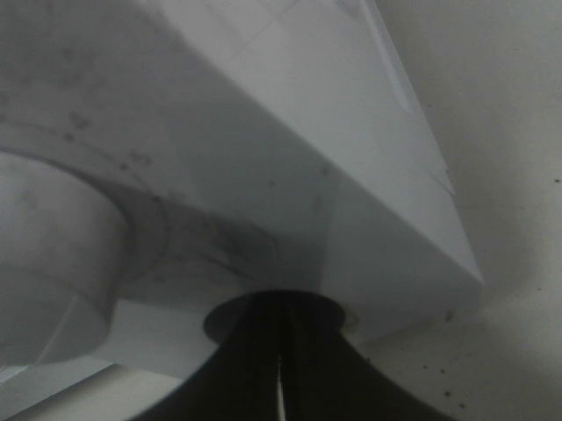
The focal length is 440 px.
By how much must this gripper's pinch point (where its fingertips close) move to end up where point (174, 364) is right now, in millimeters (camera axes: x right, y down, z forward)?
(-31, 18, 6)

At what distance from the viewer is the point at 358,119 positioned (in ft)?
0.300

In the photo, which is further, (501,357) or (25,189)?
(501,357)

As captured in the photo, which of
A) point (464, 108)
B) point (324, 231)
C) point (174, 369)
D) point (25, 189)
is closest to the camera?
point (25, 189)

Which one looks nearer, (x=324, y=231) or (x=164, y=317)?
(x=324, y=231)

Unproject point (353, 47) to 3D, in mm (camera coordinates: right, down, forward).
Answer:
(20, -40, 120)

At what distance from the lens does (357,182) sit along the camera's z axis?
2.94 inches

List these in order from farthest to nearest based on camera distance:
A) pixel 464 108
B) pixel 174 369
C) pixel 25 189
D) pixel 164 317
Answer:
pixel 464 108
pixel 174 369
pixel 164 317
pixel 25 189

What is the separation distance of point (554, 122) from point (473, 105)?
0.030 meters

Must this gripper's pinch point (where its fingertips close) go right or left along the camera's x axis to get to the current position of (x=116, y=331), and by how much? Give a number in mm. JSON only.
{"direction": "left", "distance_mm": 40}

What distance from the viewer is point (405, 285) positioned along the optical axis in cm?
10.2

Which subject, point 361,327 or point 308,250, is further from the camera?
point 361,327

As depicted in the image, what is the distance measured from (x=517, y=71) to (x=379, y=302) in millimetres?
104

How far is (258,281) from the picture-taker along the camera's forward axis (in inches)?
3.73

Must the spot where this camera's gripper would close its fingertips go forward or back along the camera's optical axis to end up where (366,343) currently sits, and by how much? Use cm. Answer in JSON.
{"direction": "forward", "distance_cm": 2.3}

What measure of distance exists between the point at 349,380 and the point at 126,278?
4.8 cm

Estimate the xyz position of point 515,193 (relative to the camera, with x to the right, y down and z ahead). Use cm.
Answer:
(7.2, 0.0, 13.5)

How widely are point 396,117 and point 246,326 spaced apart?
2.73 inches

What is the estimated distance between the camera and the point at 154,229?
0.078 m

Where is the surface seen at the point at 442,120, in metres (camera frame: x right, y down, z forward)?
(0.062, -0.028, 0.169)

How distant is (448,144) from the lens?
16.1cm

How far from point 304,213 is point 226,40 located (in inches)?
1.29

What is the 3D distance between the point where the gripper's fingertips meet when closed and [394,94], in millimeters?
72

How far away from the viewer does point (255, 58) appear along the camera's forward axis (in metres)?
0.065

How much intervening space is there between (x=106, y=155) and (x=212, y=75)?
0.068ft

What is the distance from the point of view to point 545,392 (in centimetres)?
10.6

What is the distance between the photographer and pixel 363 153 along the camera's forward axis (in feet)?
0.273
